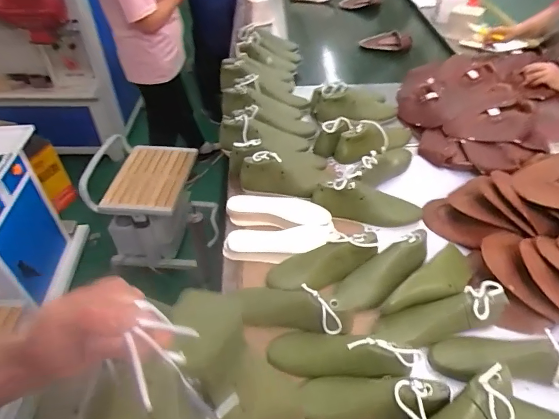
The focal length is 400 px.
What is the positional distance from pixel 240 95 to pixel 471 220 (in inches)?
29.43

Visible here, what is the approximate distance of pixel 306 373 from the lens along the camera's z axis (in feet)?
2.224

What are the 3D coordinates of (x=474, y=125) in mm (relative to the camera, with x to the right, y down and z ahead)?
(540, -232, 1097)

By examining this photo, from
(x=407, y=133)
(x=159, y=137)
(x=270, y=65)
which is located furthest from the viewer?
(x=159, y=137)

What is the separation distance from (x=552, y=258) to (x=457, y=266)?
0.546 ft

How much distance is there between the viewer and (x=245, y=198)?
3.115 ft

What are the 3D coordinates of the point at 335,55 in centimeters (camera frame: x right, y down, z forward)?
(25.3, -70.1, 180.0)

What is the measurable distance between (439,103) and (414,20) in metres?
1.177

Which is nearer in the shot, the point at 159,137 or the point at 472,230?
the point at 472,230

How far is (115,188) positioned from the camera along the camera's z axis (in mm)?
1550

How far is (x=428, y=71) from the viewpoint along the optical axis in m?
1.371

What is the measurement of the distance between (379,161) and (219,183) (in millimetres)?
1245

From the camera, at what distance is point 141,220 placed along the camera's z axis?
1451 mm

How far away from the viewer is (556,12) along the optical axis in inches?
60.09

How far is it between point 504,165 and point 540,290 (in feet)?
1.267

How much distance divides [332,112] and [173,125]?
1226 millimetres

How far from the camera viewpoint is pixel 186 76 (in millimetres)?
2522

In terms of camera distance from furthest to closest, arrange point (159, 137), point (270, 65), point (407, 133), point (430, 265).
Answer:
point (159, 137), point (270, 65), point (407, 133), point (430, 265)

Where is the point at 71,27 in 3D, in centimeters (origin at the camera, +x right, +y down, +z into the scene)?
(-89.3, -77.9, 169.8)

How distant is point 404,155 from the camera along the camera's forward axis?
1099 mm

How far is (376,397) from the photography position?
1.993 feet

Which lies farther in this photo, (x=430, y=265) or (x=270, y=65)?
(x=270, y=65)
